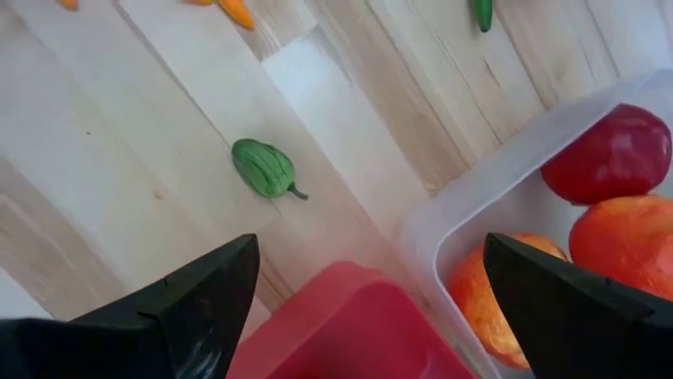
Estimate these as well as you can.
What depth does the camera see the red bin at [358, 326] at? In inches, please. 9.0 inches from the camera.
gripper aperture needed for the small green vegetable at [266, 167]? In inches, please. Maybe 1.1 inches.
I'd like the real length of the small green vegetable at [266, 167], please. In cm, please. Best guess, 5.0 centimetres.
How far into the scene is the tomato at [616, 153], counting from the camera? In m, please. 0.193 metres.
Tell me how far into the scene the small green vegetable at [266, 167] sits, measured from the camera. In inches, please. Depth: 7.5 inches.
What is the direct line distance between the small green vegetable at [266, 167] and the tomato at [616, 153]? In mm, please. Close to 199 millimetres.
